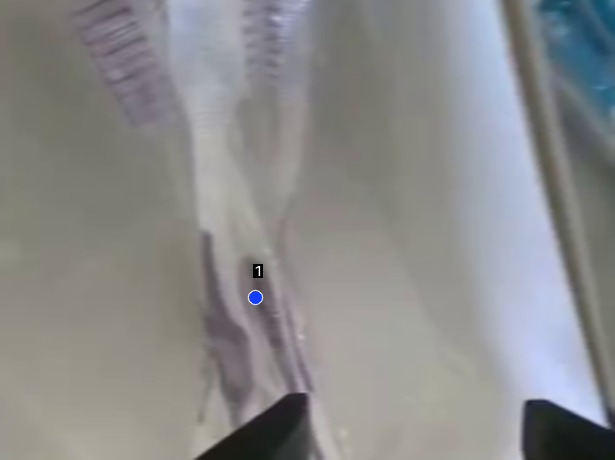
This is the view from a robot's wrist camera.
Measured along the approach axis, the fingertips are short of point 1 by 7.8 cm.
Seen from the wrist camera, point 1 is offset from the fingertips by 4.5 cm to the left.
